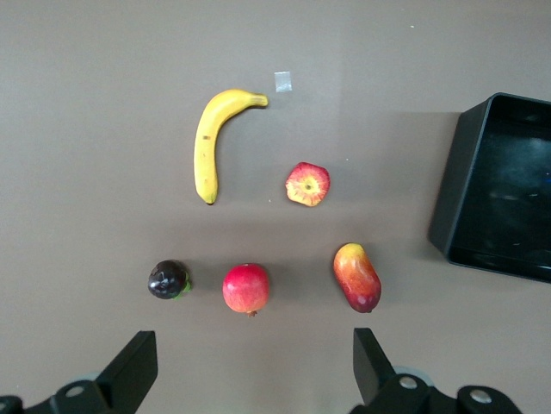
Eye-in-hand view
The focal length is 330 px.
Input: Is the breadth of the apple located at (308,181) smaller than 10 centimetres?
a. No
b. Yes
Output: b. Yes
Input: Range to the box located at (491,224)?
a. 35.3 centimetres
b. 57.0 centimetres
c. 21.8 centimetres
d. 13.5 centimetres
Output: b. 57.0 centimetres
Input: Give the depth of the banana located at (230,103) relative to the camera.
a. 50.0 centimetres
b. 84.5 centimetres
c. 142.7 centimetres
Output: a. 50.0 centimetres
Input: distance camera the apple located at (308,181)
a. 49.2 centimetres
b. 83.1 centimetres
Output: a. 49.2 centimetres
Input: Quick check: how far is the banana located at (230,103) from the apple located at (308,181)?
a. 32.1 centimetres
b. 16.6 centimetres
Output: b. 16.6 centimetres
